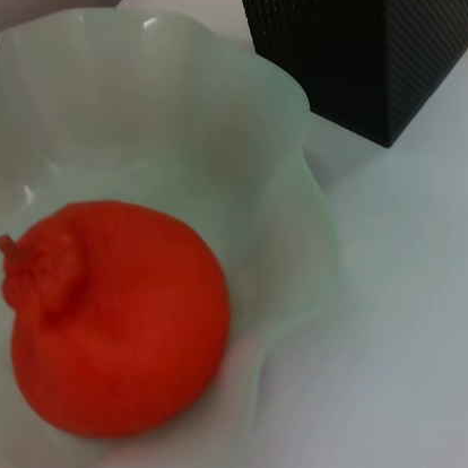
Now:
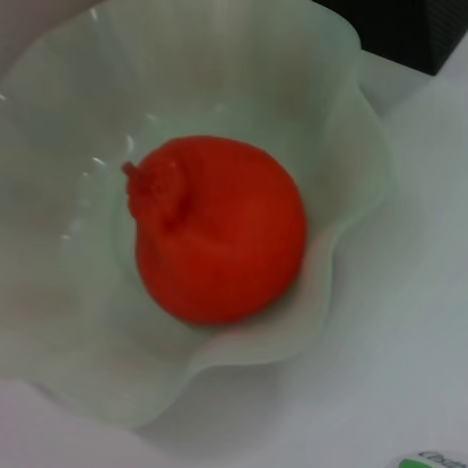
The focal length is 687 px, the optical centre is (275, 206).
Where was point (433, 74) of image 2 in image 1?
[387, 145]
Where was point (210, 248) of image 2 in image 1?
[104, 350]
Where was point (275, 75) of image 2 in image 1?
[206, 132]
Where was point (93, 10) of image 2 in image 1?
out of view
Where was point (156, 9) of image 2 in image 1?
[71, 44]
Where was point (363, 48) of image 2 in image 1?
[311, 110]
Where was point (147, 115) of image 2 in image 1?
[51, 166]
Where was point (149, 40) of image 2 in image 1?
[60, 78]
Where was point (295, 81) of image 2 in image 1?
[230, 143]
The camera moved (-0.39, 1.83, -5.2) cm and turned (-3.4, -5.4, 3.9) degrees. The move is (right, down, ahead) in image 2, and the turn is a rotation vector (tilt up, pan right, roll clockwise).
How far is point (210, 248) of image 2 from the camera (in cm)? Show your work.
In image 1: (104, 350)
Lens distortion: small
With the camera's turn undone = (104, 350) rotated by (3.4, 5.4, -3.9) degrees = (181, 314)
Disparity in y = 314 - 248 = 66 px
Pixels from centre = 314 - 206 = 108 px
Depth = (focal length · move down - pixels from centre · move ahead) / disparity = (687 · 1.83 - 108 · (-5.2)) / 66 = (1257.21 - (-561.6)) / 66 = 1818.81 / 66 = 27.6 cm
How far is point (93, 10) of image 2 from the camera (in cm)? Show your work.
In image 1: out of view, so can't triangulate
Depth by eye ≈ 35.5 cm
